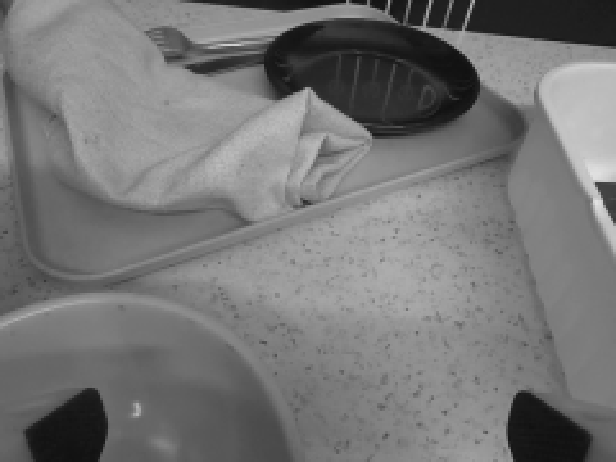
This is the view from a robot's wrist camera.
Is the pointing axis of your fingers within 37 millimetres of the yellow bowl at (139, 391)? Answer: no
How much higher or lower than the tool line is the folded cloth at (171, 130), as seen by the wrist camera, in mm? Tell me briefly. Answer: Offset is 30 millimetres up.
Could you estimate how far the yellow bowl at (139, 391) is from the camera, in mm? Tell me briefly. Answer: Roughly 144 millimetres.
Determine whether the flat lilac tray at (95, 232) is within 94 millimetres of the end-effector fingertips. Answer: no
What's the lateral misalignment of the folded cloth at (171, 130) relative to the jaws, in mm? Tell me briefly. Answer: Should be 76 millimetres to the left.
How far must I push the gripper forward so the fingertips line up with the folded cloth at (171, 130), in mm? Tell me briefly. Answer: That'd be 174 millimetres.
